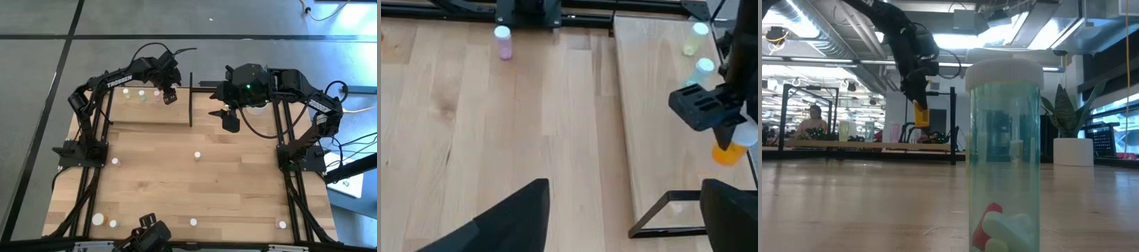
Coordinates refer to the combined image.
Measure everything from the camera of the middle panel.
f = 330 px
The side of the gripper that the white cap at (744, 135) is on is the right.
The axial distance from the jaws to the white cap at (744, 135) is 26.8 centimetres.
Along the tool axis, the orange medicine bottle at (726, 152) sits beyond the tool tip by 29.3 centimetres.
